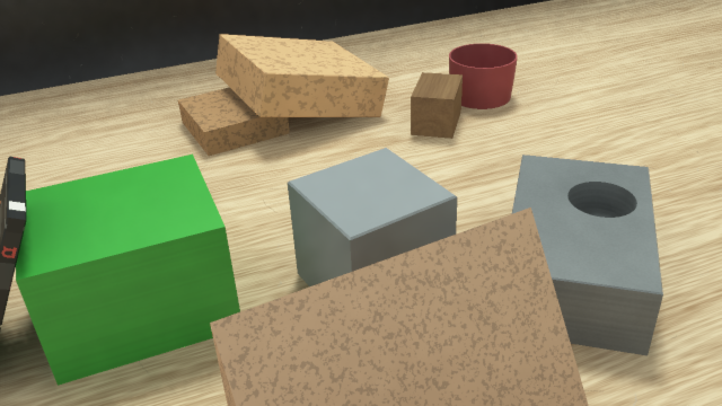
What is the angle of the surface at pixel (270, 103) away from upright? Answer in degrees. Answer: Roughly 0°
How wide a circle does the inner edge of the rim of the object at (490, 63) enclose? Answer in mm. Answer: Roughly 41 mm
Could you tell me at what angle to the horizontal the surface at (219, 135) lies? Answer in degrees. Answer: Roughly 90°
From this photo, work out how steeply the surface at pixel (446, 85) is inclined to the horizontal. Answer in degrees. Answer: Roughly 0°
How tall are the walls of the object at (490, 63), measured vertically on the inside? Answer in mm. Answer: Roughly 21 mm
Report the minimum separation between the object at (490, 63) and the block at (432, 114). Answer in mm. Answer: Roughly 6 mm
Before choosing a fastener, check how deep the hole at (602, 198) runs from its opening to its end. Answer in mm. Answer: Roughly 14 mm
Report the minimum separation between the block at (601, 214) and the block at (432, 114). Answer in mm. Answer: Roughly 78 mm
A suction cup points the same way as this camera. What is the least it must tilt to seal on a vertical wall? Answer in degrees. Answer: Roughly 33°
